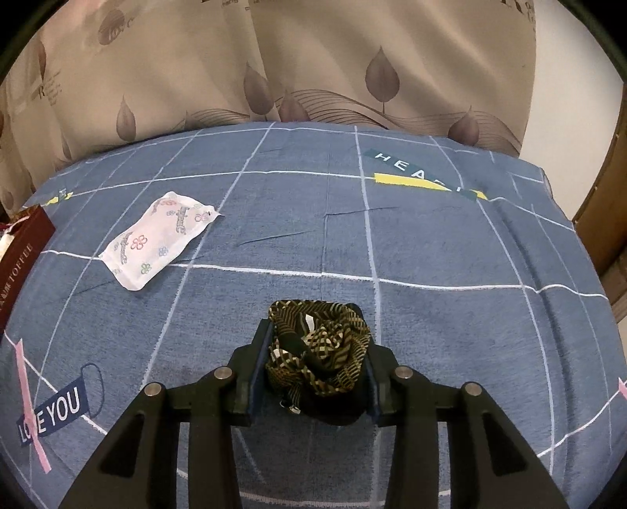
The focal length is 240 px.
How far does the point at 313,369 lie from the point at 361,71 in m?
0.38

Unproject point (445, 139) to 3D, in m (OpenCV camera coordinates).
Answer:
(0.217, -0.205, 0.310)

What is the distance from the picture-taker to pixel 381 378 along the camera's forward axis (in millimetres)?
69

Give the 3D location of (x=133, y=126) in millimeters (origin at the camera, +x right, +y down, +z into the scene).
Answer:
(-335, -262, 305)

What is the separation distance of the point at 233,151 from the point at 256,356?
266 millimetres

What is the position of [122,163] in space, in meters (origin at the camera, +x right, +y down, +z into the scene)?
(-0.327, -0.178, 0.295)

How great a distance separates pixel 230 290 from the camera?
141mm

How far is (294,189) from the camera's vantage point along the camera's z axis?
20.6 cm

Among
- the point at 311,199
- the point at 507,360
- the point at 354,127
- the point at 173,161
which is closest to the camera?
the point at 507,360

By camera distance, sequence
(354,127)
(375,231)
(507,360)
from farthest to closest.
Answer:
1. (354,127)
2. (375,231)
3. (507,360)

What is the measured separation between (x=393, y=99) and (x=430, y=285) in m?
0.31

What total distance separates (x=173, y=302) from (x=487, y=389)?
0.640ft

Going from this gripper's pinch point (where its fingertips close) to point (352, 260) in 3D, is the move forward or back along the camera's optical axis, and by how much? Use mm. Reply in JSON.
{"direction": "forward", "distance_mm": 25}

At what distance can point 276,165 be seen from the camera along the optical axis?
0.777 ft

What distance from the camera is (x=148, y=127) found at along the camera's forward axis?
1.027ft

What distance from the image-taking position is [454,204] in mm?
197

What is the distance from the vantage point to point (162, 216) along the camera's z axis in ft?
0.54

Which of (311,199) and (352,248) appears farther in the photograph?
(311,199)

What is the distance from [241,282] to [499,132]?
45.7cm

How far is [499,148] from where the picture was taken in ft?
0.98

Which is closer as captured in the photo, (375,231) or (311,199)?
(375,231)

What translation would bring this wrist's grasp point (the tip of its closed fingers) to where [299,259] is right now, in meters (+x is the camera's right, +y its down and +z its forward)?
(-0.009, -0.041, 0.027)

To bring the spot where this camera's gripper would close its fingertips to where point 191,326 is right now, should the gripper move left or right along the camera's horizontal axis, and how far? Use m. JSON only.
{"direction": "left", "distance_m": 0.071}

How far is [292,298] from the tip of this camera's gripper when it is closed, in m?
0.02

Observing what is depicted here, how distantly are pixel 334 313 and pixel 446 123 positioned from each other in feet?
1.27

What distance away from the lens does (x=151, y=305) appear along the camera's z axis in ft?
0.44

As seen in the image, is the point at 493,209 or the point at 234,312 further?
the point at 493,209
